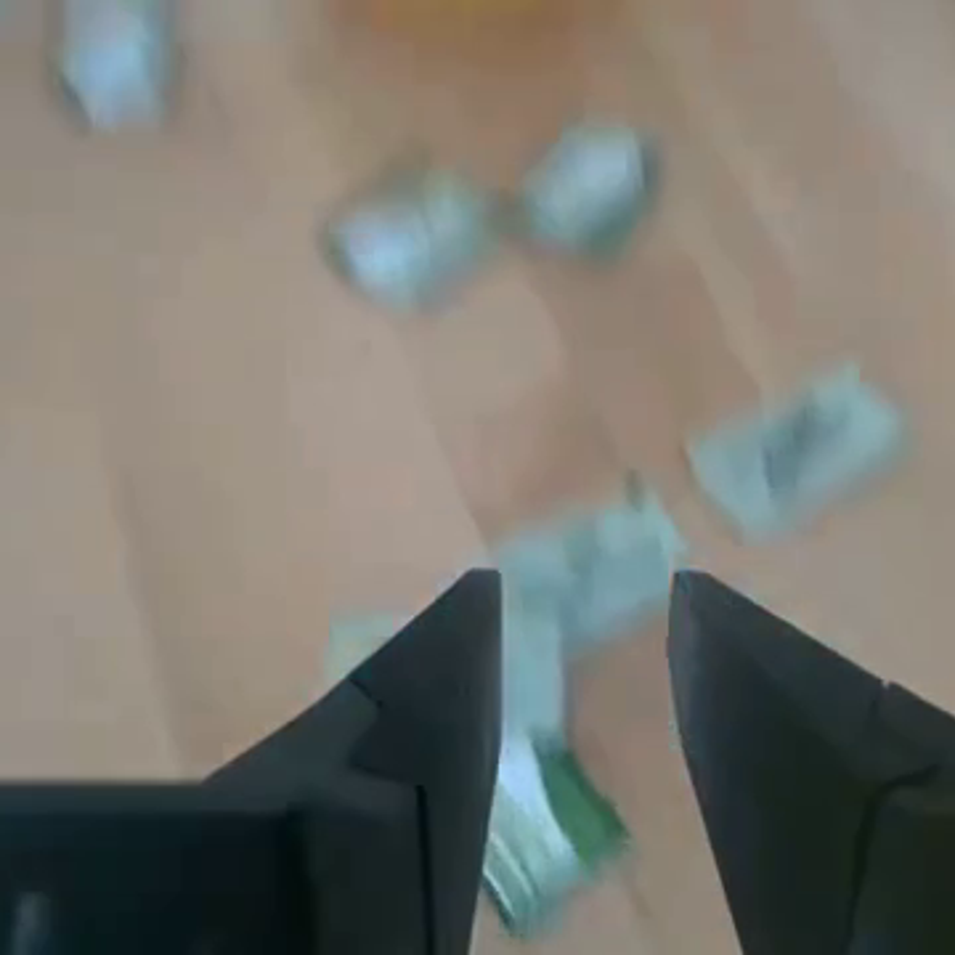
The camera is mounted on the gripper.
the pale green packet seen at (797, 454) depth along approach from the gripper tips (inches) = 6
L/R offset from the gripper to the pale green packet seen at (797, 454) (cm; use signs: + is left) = -8
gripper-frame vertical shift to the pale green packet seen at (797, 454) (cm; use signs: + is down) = 3
